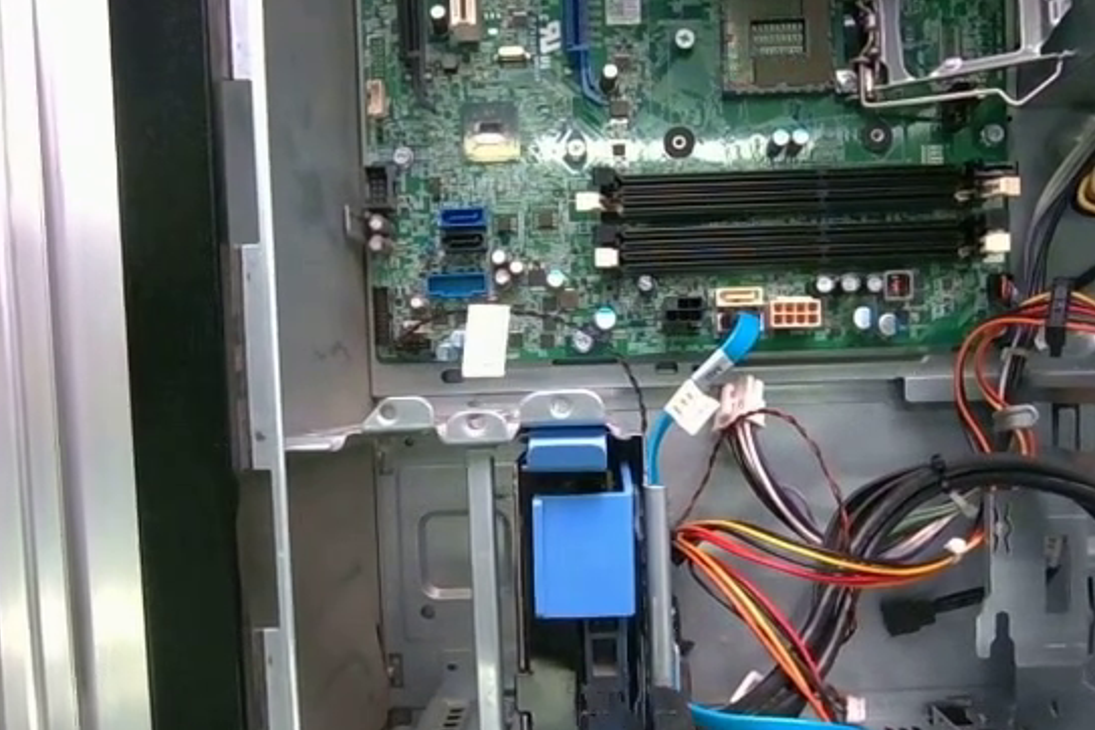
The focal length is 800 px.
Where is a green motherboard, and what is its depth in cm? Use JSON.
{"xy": [622, 142], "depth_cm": 30.1}
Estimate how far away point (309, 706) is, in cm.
22.2
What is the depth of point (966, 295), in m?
0.301
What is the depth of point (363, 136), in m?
0.301
